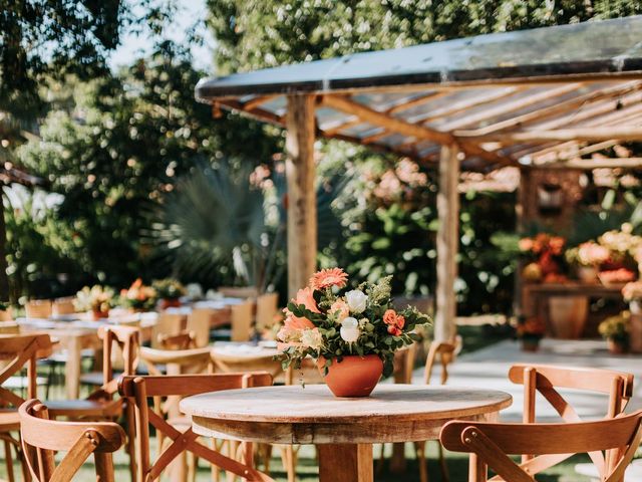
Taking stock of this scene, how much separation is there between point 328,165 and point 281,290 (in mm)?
2169

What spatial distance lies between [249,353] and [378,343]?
184cm

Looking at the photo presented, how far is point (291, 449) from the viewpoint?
454 centimetres

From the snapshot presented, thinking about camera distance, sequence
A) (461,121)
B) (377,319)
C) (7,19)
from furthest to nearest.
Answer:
(461,121) > (7,19) > (377,319)

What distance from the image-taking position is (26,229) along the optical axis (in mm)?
11656

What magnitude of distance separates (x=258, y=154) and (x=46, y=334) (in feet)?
33.9

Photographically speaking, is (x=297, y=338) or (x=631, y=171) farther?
(x=631, y=171)

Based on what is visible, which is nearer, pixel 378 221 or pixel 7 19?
pixel 7 19

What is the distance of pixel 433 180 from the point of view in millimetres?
15312

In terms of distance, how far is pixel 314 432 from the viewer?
3.11 meters

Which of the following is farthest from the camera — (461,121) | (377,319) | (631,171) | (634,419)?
(631,171)

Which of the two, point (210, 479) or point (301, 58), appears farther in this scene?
point (301, 58)

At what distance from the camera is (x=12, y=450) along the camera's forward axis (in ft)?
21.2

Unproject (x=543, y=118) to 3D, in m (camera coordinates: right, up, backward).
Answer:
(2.50, 1.37, -11.10)

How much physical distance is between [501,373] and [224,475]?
4.57 meters

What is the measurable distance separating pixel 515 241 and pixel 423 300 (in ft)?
8.13

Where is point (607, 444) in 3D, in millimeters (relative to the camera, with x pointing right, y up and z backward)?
(802, -569, -2760)

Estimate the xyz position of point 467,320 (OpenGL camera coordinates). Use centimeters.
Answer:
(238, -129, -1595)

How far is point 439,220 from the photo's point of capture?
36.4 ft

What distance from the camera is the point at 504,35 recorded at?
6.89m

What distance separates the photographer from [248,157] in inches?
590

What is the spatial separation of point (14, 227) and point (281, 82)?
3179 mm

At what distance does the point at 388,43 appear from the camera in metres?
9.09
